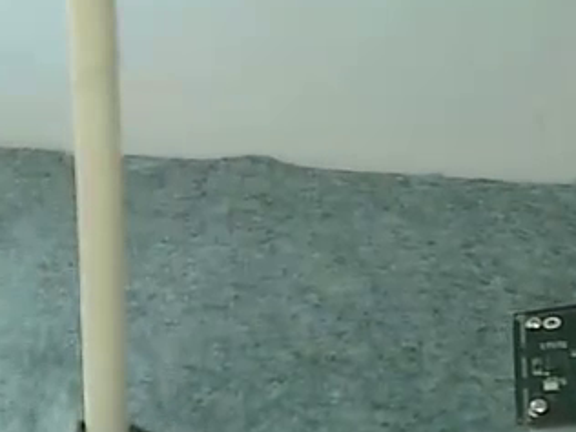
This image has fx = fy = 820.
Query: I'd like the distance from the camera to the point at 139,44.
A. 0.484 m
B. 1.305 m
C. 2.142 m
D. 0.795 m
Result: A
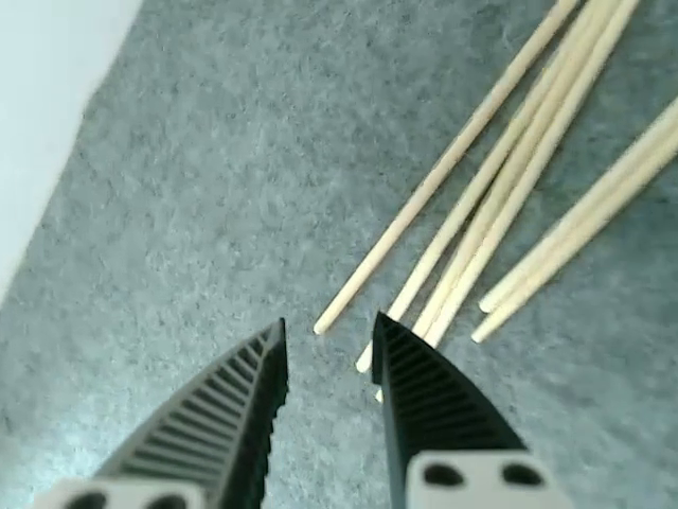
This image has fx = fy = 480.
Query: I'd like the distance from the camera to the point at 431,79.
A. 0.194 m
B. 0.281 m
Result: A
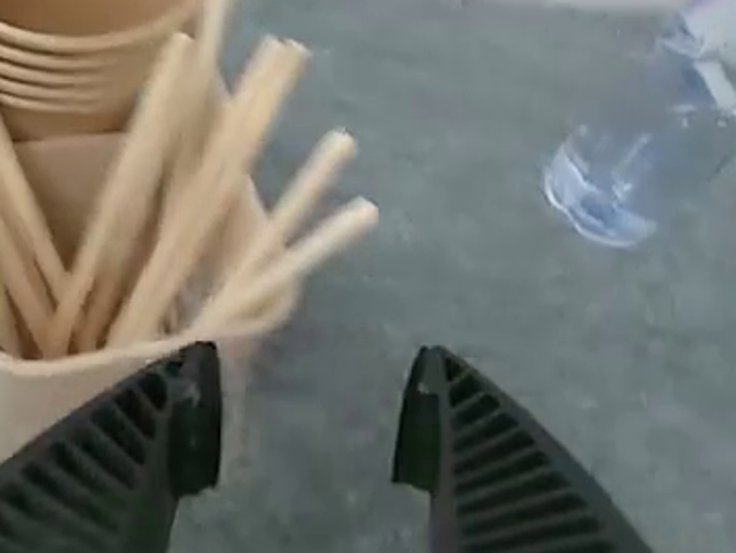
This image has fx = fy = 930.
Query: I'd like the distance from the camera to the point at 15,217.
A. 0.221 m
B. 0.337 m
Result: A
